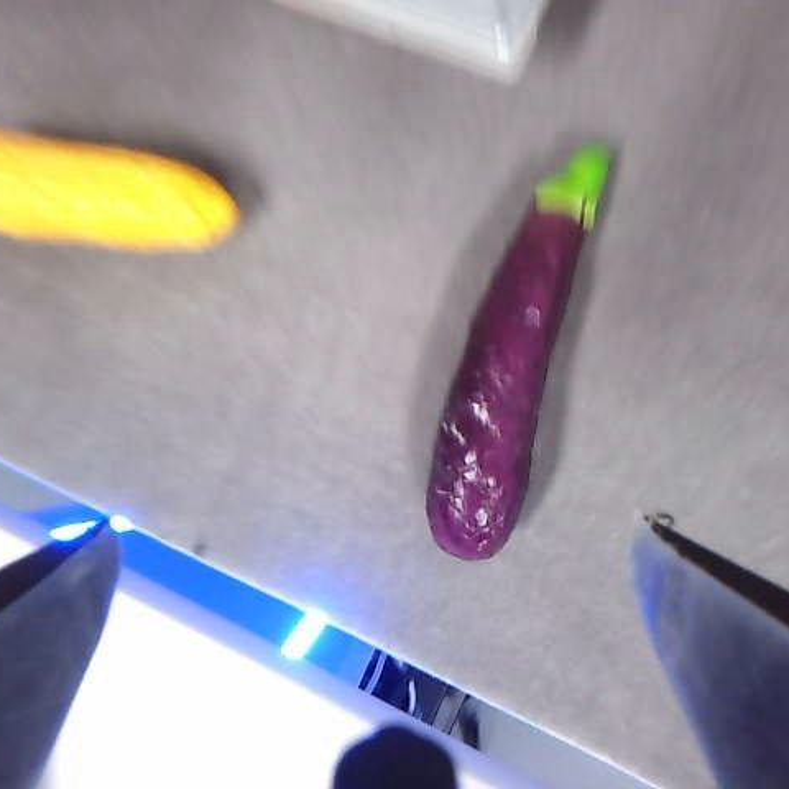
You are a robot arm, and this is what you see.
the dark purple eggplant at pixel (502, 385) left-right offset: 4.5 centimeters to the right.
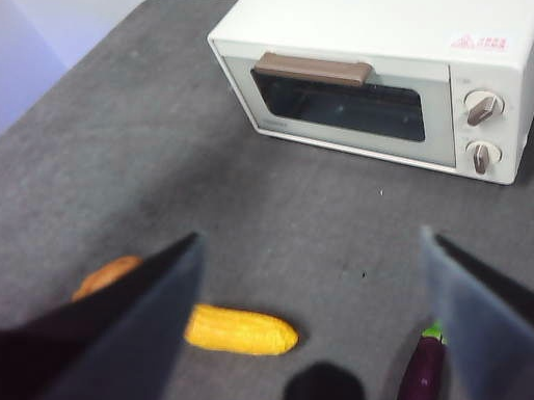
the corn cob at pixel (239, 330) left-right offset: 8.2 centimeters to the left.
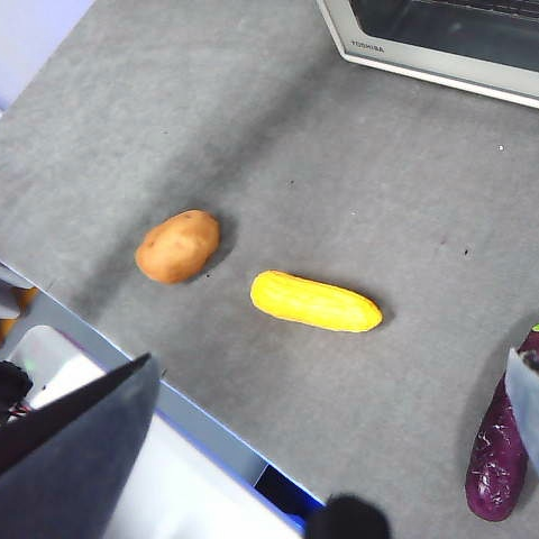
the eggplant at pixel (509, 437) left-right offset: 12.4 centimeters to the right.
